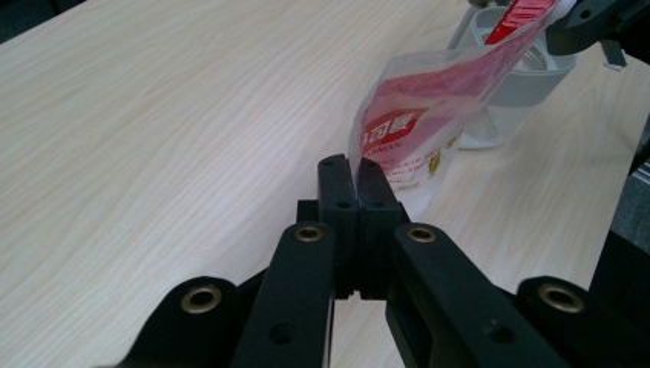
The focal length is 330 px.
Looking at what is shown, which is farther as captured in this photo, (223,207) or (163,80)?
(163,80)

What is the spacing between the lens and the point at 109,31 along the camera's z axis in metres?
0.37

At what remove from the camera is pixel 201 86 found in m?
0.34

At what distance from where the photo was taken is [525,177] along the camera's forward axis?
0.32m

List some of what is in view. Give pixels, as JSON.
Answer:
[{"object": "pouch", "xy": [417, 126]}, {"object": "cup", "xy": [511, 85]}]

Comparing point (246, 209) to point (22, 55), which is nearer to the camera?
point (246, 209)

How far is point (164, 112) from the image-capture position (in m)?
0.32

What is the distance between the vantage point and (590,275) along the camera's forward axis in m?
0.28

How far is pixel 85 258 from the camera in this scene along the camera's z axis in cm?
25.5

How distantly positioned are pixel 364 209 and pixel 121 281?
0.797 feet

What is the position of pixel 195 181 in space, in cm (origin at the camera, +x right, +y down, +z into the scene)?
(-11.4, -0.2, 29.2)

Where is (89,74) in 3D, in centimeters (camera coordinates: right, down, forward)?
(-24.3, -11.3, 34.0)

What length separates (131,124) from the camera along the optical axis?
31.5cm

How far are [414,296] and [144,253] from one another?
9.98 inches

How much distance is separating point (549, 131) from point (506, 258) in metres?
0.16

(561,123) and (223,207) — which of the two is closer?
(223,207)

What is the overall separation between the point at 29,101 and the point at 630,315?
626mm

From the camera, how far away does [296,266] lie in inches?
2.59
